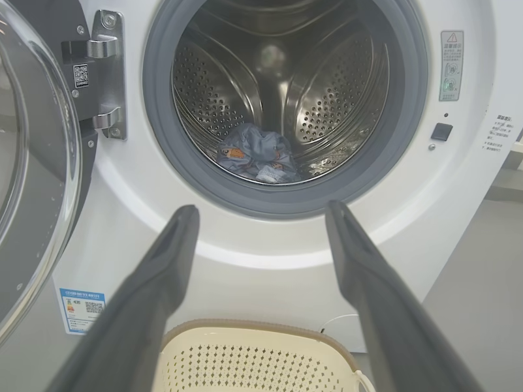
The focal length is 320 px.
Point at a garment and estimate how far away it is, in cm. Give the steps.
Pixel: (254, 149)
Endpoints: (222, 142), (295, 166)
Span in pixels = sqrt((295 - 222)**2 + (166 - 142)**2) = 77 px
Actual span ~ 14.5 cm
Depth = focal length * actual span / span in pixels = 320 * 14.5 / 77 = 60.3 cm
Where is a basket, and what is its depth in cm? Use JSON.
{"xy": [232, 358], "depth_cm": 49.5}
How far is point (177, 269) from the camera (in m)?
0.079
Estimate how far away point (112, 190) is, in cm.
39.6
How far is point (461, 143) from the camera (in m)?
0.409
